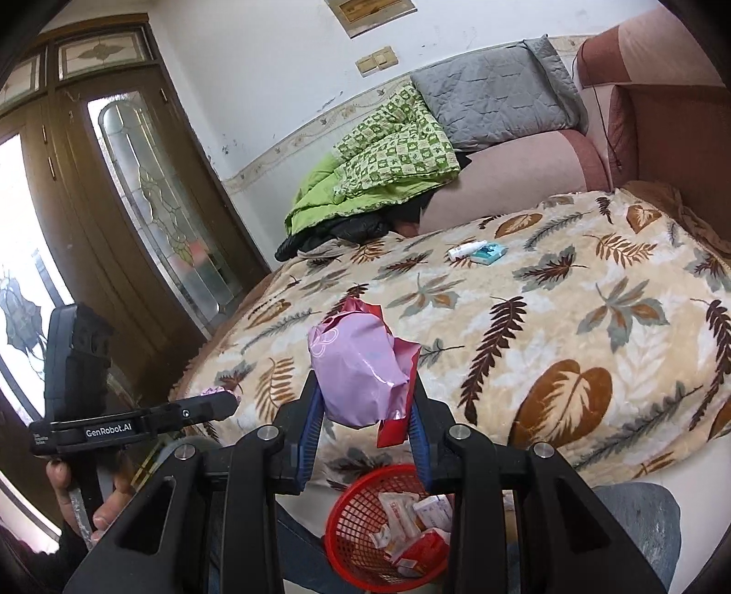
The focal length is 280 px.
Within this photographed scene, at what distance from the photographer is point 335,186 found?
1027mm

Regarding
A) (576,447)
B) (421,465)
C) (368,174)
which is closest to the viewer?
(421,465)

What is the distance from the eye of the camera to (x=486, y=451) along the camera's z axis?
6.7 cm

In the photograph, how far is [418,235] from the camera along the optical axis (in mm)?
968

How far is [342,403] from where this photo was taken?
100 millimetres

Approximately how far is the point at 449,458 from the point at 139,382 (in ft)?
4.234

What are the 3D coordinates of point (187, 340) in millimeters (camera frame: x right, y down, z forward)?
(-816, 194, 1103)

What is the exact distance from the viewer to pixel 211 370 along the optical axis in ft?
2.238

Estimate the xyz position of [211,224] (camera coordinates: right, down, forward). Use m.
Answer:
(-0.820, -0.391, 1.313)

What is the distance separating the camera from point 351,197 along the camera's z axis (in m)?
0.974

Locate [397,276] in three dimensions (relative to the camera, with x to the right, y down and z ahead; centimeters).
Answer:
(8.1, -5.1, 70.1)

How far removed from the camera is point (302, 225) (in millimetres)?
1024

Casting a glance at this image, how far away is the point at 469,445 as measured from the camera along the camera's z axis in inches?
2.75

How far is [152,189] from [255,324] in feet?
3.113

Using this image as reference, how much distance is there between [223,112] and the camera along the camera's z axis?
120.5cm

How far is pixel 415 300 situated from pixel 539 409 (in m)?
0.347

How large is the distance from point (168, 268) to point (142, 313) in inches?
9.78

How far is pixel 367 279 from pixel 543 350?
20.49 inches

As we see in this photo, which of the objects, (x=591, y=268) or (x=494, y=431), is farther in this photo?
(x=591, y=268)

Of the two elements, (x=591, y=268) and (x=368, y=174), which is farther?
(x=368, y=174)

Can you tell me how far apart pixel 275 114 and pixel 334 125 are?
339 mm

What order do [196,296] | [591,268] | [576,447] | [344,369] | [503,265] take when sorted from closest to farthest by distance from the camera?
[344,369] → [576,447] → [591,268] → [503,265] → [196,296]
